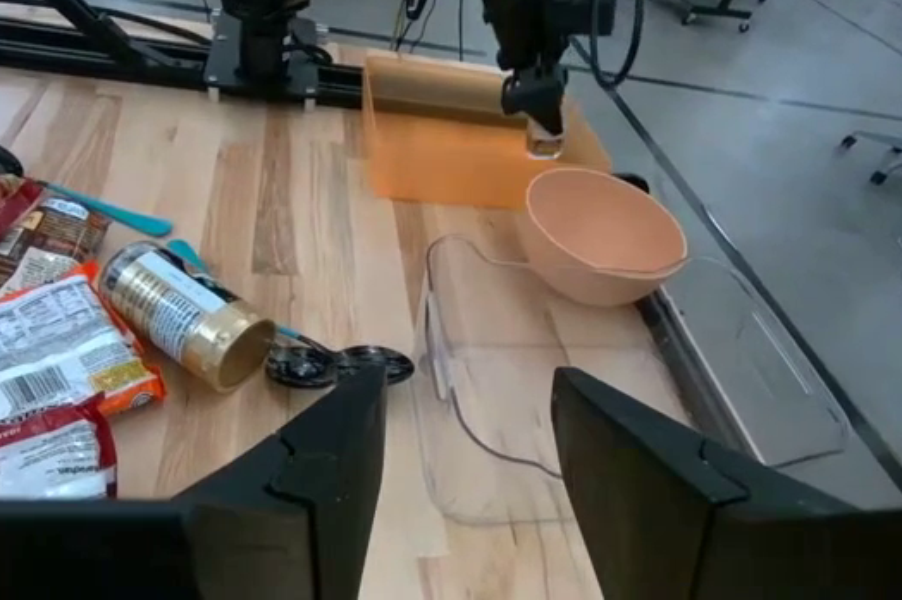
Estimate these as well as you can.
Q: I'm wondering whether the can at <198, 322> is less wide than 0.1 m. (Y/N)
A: Y
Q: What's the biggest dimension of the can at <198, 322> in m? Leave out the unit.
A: 0.120
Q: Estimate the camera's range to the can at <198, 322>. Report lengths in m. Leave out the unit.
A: 0.357
